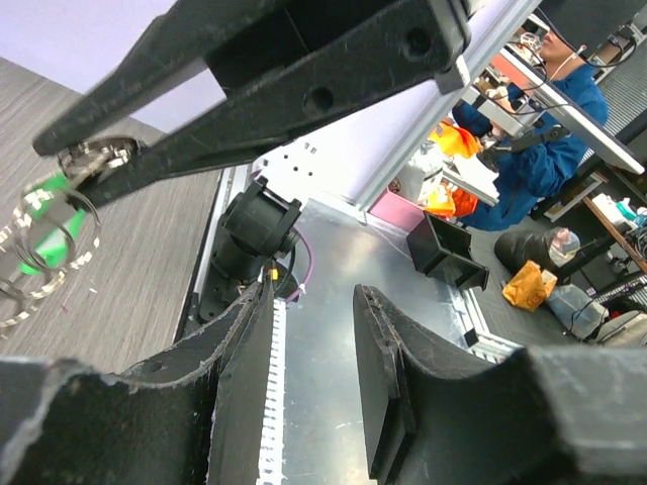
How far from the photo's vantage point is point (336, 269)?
2.223ft

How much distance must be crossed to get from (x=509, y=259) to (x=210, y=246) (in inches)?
128.99

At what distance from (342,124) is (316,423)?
51.2cm

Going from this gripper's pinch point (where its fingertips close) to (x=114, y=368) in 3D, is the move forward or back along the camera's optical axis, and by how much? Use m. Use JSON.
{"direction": "forward", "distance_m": 0.236}

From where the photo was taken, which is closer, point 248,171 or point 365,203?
point 248,171

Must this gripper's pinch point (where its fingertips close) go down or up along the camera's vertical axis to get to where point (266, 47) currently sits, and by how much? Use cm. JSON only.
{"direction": "up", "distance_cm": 7.7}

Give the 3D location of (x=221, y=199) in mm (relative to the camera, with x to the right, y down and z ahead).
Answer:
(-165, -73, 639)

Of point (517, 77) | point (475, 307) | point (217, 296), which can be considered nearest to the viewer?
point (217, 296)

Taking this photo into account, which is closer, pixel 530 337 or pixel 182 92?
pixel 182 92

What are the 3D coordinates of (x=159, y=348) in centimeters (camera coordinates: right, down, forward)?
(-17.7, 11.1, 42.2)

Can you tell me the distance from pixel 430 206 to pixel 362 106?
0.79 meters

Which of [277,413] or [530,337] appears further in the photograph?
[530,337]

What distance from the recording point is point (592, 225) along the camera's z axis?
388.8cm

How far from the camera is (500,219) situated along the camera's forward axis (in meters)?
1.48

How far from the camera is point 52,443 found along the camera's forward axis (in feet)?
0.10

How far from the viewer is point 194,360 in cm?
7.6

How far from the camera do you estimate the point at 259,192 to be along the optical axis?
44.9cm

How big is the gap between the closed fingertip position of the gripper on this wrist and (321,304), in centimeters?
45.6

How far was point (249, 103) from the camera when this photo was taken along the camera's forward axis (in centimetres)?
11.7

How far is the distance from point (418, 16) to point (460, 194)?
147.4 cm

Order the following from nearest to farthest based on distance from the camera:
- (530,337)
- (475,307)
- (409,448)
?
(409,448)
(475,307)
(530,337)

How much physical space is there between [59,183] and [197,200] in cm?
51.9

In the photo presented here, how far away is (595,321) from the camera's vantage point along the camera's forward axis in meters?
3.14

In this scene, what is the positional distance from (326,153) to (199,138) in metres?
0.67

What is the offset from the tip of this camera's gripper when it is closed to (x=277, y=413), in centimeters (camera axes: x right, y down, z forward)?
(-4.9, 17.1, 29.4)

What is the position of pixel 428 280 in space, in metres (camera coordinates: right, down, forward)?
(0.213, 0.073, 0.816)

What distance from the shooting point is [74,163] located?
0.11 meters
